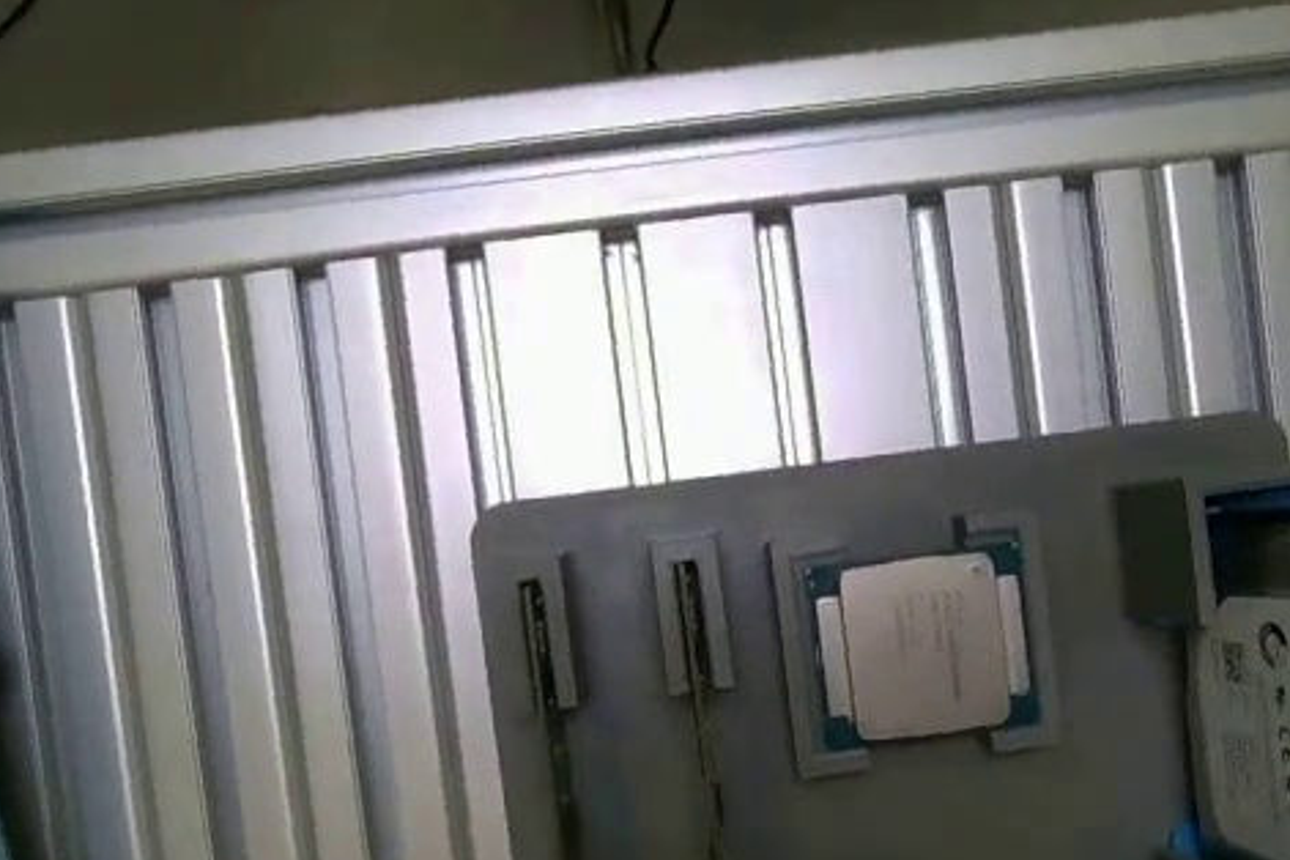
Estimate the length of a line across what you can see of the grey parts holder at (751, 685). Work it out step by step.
Actual size ≈ 17.5 cm
Edge pixels: (490, 665), (1180, 719)
Apparent size = √((1180 − 490)² + (719 − 665)²) = 692 px
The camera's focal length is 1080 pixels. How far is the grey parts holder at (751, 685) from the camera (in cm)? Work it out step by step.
Distance = focal length × actual size ÷ apparent size = 1080 × 17.5 ÷ 692 = 27.3 cm
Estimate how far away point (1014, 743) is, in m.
0.261
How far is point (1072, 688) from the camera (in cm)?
27.1
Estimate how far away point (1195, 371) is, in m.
0.279
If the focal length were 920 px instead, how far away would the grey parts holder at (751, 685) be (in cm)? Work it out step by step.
Distance = focal length × actual size ÷ apparent size = 920 × 17.5 ÷ 692 = 23.3 cm
